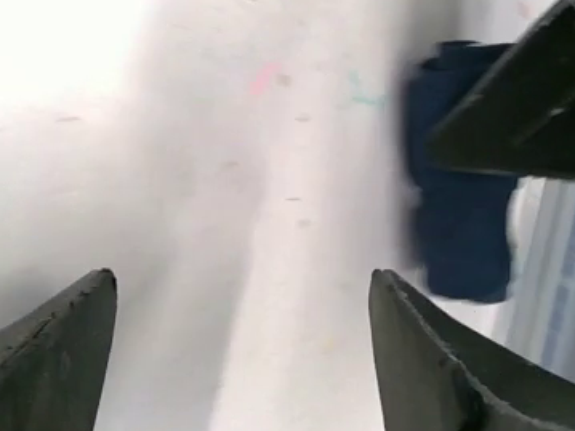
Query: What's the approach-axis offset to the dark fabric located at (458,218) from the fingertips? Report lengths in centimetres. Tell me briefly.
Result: About 6.0cm along the axis.
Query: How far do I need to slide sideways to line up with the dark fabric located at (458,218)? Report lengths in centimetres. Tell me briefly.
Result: Close to 7.4cm to the right.
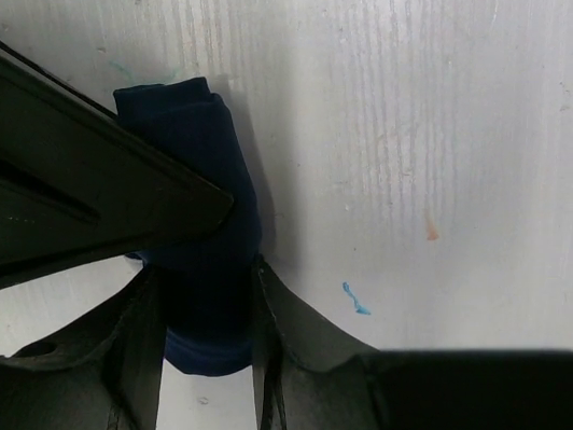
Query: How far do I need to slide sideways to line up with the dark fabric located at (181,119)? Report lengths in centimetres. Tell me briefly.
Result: Close to 0.6cm to the left.
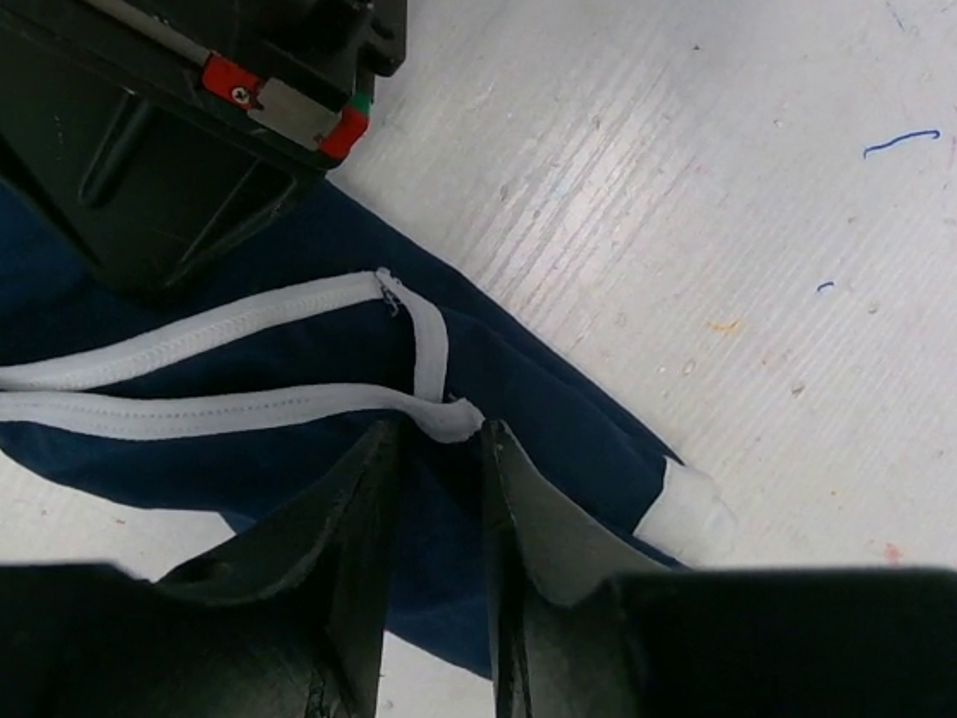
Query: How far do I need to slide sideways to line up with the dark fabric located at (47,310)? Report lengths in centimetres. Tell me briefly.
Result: Close to 8.8cm to the left.
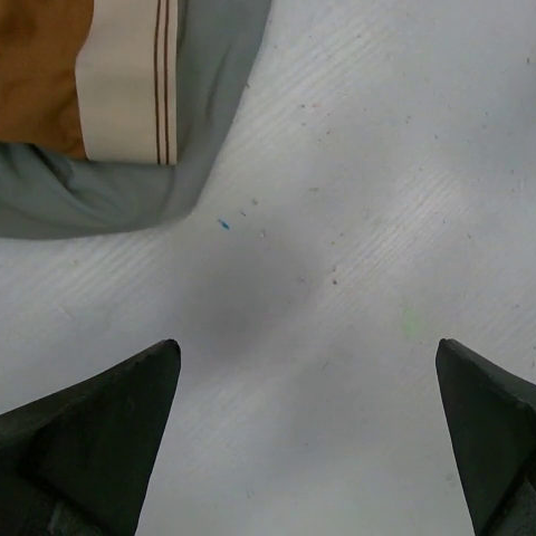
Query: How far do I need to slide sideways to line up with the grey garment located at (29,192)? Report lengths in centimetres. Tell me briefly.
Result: Close to 12.1cm to the left.
